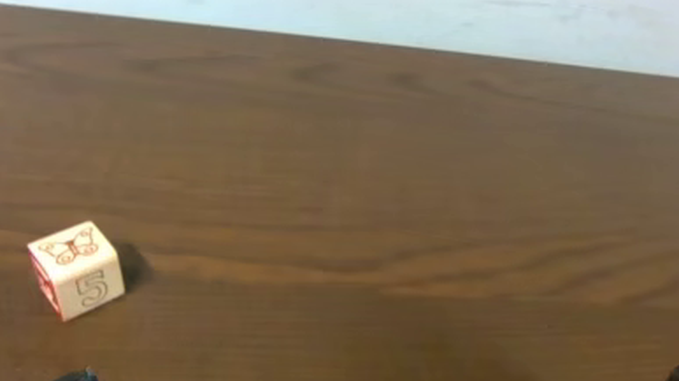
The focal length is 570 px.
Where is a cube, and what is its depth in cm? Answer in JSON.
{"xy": [76, 265], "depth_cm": 25.7}
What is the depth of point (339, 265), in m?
0.324
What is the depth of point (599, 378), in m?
0.286
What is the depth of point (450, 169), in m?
0.420
